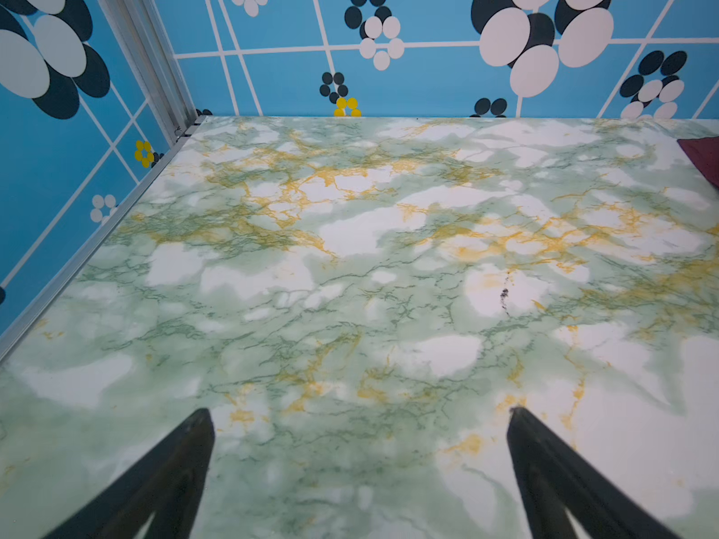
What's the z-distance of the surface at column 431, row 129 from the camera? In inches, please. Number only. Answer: 14.0
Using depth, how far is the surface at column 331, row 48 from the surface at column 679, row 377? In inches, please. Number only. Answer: 16.7
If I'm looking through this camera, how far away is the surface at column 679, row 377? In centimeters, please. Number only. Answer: 17.8
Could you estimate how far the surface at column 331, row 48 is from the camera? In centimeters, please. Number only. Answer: 36.0
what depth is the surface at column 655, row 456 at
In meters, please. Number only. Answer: 0.156
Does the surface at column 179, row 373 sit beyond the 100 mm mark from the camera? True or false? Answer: True
